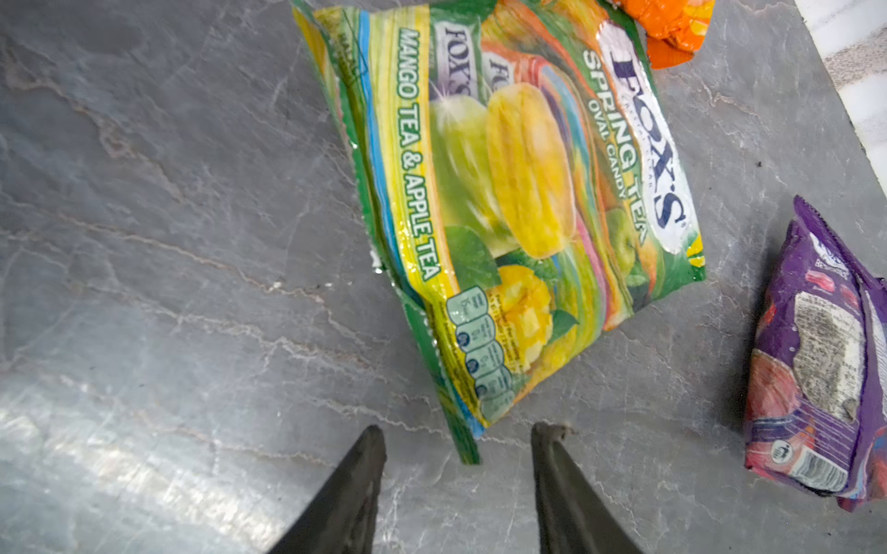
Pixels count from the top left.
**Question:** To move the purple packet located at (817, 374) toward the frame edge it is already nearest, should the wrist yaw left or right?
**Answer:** left

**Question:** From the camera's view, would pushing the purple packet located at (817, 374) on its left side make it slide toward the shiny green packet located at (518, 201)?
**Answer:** no

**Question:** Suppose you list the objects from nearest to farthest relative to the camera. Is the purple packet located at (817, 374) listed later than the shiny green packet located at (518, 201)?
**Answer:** yes

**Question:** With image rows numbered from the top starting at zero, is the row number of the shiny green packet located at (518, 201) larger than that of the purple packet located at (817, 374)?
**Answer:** no

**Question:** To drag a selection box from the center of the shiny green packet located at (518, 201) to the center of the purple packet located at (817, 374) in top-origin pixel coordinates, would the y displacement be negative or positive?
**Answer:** positive

